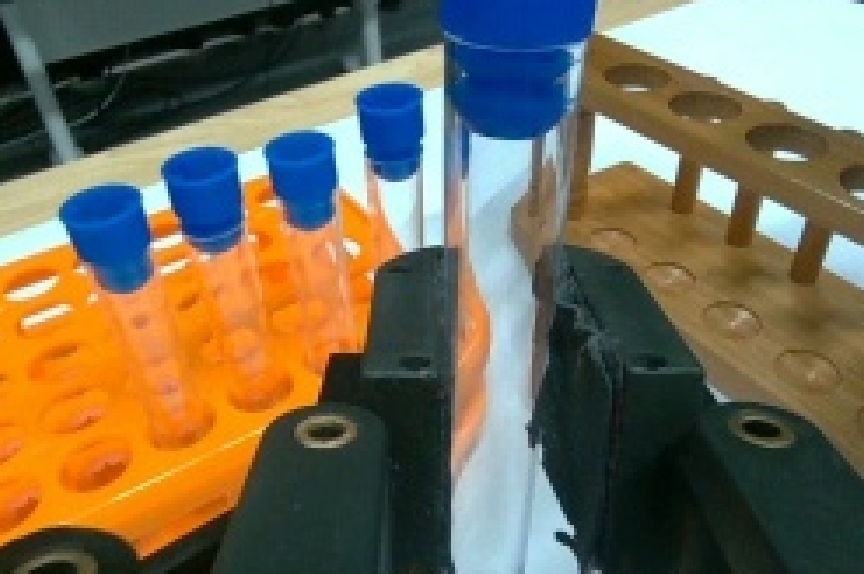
### Does the blue cap at 103,218 measure wider than 1.1 in?
[1] No
[2] Yes
1

### Which side of the image should the blue cap at 103,218 move toward to become horizontally centred?
[1] left
[2] right
2

